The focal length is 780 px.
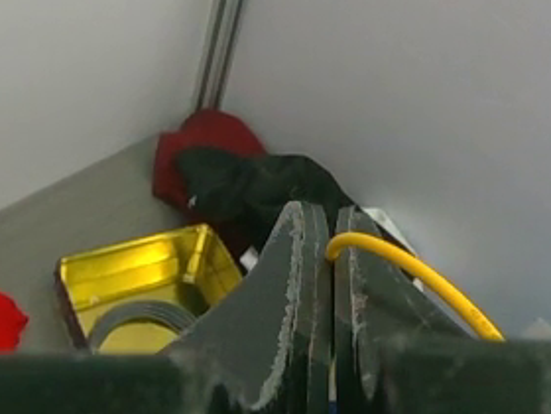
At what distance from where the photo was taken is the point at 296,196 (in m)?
0.80

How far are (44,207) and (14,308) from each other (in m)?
0.15

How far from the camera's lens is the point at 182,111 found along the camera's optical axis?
103.1 centimetres

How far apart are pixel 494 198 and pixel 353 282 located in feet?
2.44

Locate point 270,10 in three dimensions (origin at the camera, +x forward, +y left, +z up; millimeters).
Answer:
(901, 6, 232)

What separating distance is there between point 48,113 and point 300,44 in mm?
288

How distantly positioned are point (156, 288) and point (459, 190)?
13.53 inches

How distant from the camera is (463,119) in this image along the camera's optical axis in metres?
0.79

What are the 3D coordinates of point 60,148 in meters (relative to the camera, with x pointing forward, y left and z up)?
(0.885, 0.239, 0.067)

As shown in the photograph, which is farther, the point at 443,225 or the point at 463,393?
the point at 443,225

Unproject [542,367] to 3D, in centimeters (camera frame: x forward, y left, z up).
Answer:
(3.4, -1.2, -0.7)

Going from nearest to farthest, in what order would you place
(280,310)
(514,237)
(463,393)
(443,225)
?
(463,393) < (280,310) < (514,237) < (443,225)

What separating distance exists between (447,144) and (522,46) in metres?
0.15

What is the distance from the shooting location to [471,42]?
74.3cm

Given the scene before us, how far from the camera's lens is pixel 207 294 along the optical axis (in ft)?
2.84

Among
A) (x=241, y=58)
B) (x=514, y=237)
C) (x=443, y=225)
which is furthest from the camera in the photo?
(x=241, y=58)

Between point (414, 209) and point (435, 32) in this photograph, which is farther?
point (414, 209)

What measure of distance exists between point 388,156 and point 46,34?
15.29 inches

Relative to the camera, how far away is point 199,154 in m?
0.91

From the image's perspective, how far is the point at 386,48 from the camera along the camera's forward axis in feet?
2.67

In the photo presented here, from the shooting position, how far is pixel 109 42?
2.707 ft

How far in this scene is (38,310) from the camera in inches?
31.46

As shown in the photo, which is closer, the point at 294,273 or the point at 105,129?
the point at 294,273
